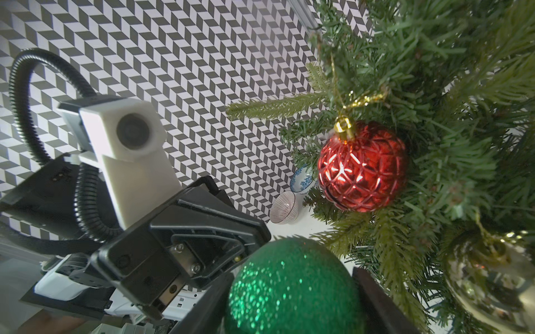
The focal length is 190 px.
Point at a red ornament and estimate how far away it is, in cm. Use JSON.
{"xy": [361, 164], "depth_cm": 10.6}
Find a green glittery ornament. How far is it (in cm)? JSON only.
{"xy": [294, 291], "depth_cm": 6.4}
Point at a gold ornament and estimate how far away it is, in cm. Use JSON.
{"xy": [489, 265], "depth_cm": 10.6}
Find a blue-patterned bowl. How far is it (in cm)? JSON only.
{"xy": [301, 181], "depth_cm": 68.8}
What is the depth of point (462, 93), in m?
0.11
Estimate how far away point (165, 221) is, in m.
0.13
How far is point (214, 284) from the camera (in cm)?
8.2
